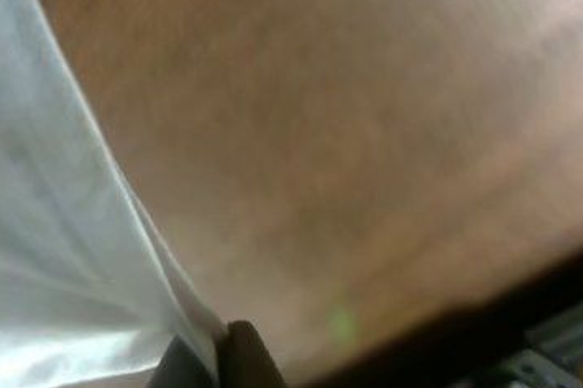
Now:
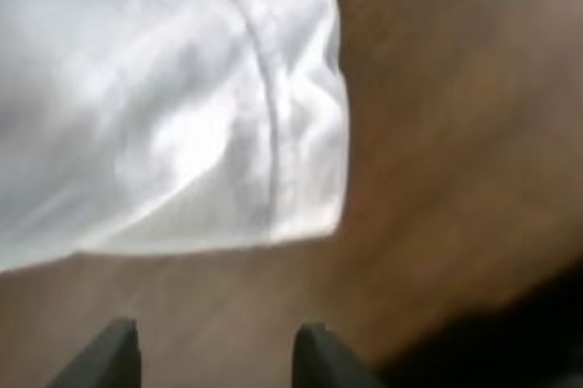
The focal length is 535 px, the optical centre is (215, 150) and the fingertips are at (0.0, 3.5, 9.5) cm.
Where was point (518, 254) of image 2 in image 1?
[499, 266]
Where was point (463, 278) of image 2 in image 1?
[454, 282]
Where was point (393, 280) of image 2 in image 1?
[402, 285]
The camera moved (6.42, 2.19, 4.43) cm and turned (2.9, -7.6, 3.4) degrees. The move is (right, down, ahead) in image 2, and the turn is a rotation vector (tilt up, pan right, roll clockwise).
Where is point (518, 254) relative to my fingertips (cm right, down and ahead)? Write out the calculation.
Same point in image 1: (499, 266)
Lens distortion: small
Corrected for the turn = (499, 266) rotated by (-2.9, 7.6, -3.4) degrees = (610, 285)
Shift in x = 610 - 518 = 92 px
Pixels from centre = 610 - 215 = 395 px
Depth = (focal length · move right - pixels from centre · move ahead) / shift = (535 · 6.42 - 395 · 4.43) / 92 = (3434.7 - 1749.85) / 92 = 1684.85 / 92 = 18.3 cm
Right of the camera = (x - centre x) · depth / focal length = (518 - 215) · 18.3 / 535 = 10.4 cm
Down from the camera = (y - centre y) · depth / focal length = (254 - 150) · 18.3 / 535 = 3.6 cm
From the fingertips = (right, down, depth) - fingertips = (10.4, 3.6, 18.3) - (0.0, 3.5, 9.5) = (10.4, 0.1, 8.8) cm
Would closing now pinch that exact spot? no
